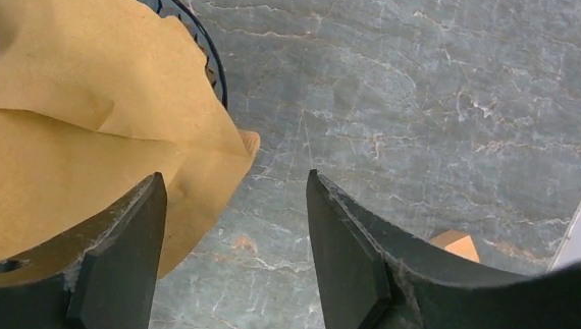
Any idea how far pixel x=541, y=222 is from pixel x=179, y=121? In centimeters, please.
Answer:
39.1
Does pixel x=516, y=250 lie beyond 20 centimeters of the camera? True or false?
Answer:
True
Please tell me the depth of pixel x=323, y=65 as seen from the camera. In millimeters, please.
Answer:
373
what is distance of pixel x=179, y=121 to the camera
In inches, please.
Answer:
6.1
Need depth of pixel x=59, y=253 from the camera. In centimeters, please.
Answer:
7.9
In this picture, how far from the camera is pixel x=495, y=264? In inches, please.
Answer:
16.6
